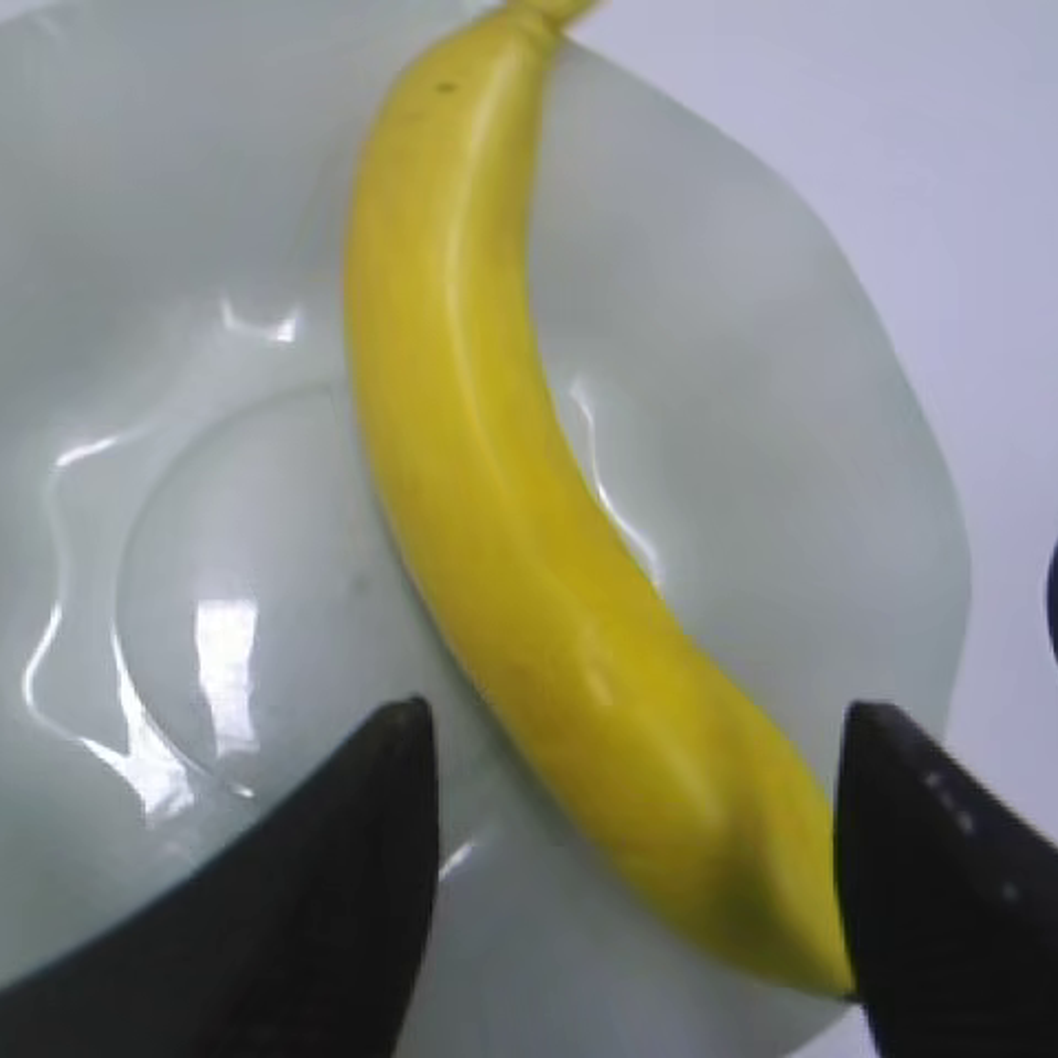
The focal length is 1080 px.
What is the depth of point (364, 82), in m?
0.206
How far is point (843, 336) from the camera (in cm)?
20.5
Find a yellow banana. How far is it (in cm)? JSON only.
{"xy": [505, 510], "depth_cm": 19.2}
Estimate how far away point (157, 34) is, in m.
0.189
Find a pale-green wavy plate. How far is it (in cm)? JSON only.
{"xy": [128, 329], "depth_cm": 21.5}
